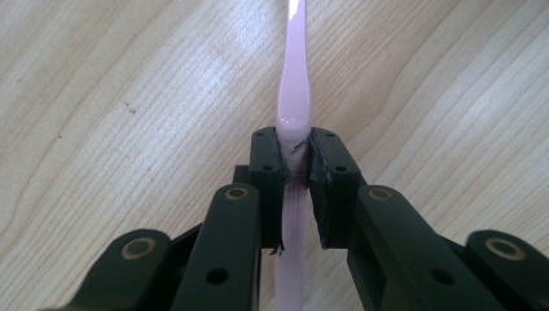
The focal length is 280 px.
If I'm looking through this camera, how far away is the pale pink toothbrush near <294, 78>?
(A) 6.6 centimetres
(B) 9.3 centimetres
(B)

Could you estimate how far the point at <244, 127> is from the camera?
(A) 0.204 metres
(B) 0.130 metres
(B)

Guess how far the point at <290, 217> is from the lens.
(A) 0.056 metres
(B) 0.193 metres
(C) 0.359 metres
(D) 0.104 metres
(D)

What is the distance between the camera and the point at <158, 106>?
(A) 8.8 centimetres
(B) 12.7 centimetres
(B)

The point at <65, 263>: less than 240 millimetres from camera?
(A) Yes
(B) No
(A)

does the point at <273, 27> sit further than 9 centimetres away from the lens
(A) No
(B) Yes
(B)

